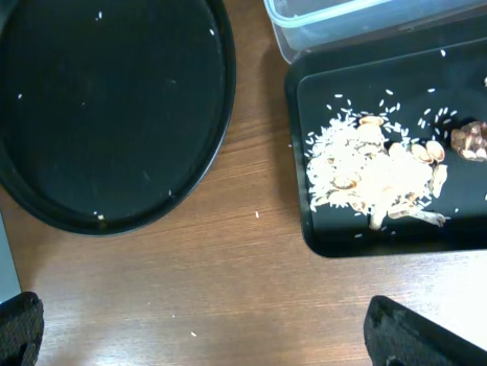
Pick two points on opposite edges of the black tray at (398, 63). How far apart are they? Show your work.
Real span ≈ 19.8 cm
Opposite edges: (411, 32), (424, 251)
Span in pixels = √((424 − 411)² + (251 − 32)²) = 219 px
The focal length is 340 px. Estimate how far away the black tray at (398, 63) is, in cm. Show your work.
Depth = focal length × real span ÷ span in pixels = 340 × 19.8 ÷ 219 = 30.7 cm
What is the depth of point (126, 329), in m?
0.43
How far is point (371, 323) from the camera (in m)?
0.09
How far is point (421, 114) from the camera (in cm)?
31.3
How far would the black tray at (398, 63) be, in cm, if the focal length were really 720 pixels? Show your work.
Depth = focal length × real span ÷ span in pixels = 720 × 19.8 ÷ 219 = 65.1 cm
